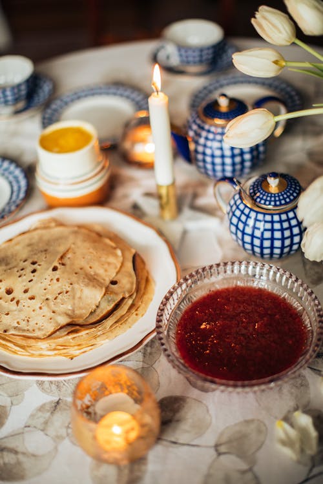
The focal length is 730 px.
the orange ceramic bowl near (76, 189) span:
3.8 in
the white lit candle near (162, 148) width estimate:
0.8 in
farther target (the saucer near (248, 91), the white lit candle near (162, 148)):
the saucer
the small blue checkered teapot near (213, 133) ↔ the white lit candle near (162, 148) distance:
3.2 in
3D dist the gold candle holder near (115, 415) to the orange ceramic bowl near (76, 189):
14.2 in
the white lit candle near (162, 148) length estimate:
8.0 in
